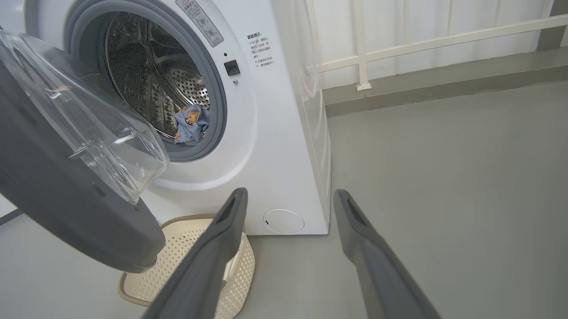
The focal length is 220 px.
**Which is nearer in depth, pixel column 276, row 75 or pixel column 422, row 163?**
pixel column 276, row 75

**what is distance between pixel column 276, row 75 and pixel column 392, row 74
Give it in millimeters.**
~988 mm

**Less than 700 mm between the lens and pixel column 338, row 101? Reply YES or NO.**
NO

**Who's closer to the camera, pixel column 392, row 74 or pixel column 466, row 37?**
pixel column 466, row 37

